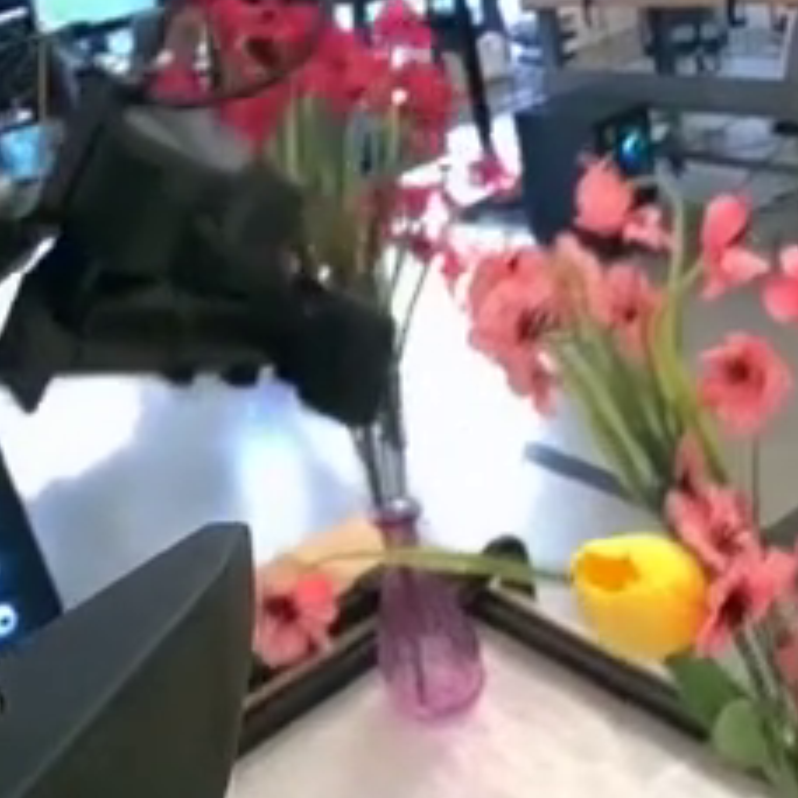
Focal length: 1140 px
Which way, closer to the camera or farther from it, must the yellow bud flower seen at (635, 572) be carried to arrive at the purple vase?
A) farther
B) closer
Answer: A
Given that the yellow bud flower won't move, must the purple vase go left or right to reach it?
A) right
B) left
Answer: A
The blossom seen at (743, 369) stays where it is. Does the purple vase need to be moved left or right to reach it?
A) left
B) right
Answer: B
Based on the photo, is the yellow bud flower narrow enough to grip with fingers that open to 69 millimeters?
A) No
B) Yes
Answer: B
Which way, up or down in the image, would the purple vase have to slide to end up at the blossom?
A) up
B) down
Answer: A
